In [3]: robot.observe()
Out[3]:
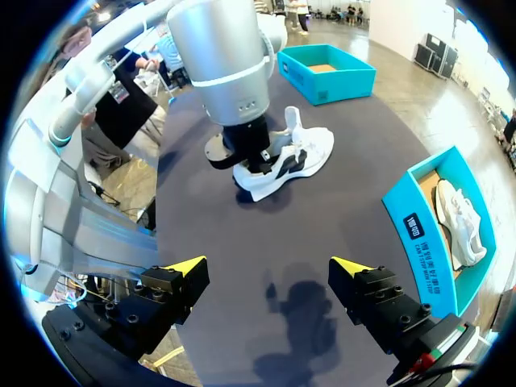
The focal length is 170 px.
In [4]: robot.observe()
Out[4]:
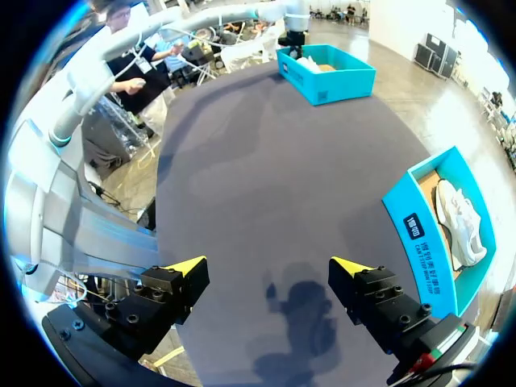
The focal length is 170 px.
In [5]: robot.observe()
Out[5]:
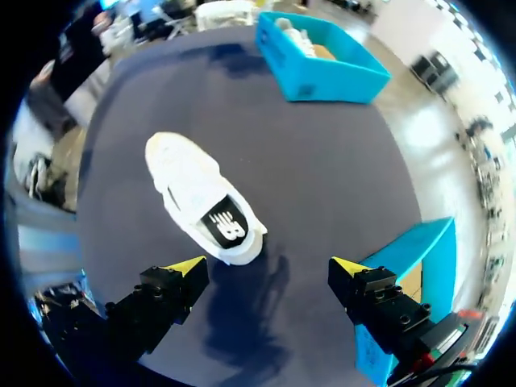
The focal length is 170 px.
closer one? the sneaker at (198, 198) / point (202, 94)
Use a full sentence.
Of point (202, 94) and the sneaker at (198, 198), the one nearer the lens is the sneaker at (198, 198).
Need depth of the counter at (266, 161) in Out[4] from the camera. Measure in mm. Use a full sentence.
Measured from the camera, the counter at (266, 161) in Out[4] is 478 millimeters away.
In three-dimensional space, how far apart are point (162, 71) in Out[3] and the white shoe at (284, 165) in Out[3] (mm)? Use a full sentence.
The distance of point (162, 71) in Out[3] from the white shoe at (284, 165) in Out[3] is about 3862 millimeters.
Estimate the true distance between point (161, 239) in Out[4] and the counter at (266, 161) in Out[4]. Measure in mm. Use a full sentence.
As the crow flies, point (161, 239) in Out[4] to the counter at (266, 161) in Out[4] is 398 millimeters.
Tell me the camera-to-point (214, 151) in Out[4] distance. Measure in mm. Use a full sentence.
The range from the camera to point (214, 151) in Out[4] is 533 millimeters.
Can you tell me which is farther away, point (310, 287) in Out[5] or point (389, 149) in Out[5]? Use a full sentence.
Comparing how far point (310, 287) in Out[5] and point (389, 149) in Out[5] are from the camera, the farther is point (389, 149) in Out[5].
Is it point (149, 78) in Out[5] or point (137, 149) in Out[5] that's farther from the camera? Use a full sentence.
Of the pair point (149, 78) in Out[5] and point (137, 149) in Out[5], the one farther out is point (149, 78) in Out[5].
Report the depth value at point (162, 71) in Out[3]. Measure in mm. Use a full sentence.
The range from the camera to point (162, 71) in Out[3] is 2245 millimeters.
